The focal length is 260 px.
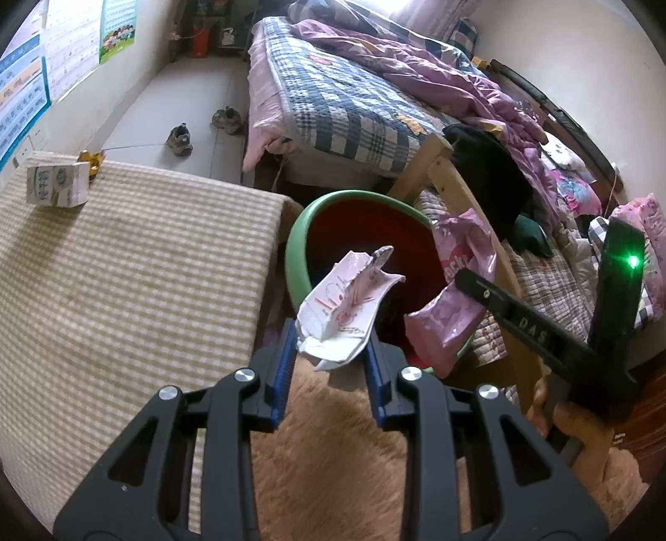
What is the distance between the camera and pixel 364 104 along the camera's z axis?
0.443m

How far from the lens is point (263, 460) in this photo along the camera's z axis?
13.5 cm

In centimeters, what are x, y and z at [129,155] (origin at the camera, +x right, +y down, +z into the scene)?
(-86.7, -48.0, 76.2)

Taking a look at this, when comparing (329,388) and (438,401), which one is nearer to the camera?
(438,401)

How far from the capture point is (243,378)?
0.249 feet

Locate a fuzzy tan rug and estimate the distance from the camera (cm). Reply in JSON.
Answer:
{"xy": [332, 452], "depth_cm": 14.1}

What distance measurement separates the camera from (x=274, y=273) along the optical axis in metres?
0.278

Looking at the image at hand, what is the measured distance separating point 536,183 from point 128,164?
120.6 centimetres

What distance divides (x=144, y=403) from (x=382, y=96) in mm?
761

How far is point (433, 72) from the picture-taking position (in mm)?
796

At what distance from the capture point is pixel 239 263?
25.3 cm

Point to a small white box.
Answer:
[57,184]

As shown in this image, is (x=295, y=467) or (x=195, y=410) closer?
(x=195, y=410)

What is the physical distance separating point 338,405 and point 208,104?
151.7 cm

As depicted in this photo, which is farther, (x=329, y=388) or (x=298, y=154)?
(x=298, y=154)

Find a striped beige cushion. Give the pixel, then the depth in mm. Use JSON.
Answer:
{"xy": [121, 265], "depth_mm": 201}

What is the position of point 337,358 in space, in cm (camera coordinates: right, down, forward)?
(0.2, 3.4, 9.6)

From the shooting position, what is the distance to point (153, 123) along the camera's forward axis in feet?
2.908

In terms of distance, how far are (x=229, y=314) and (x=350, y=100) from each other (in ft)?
1.448

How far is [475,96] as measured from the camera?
82.4cm
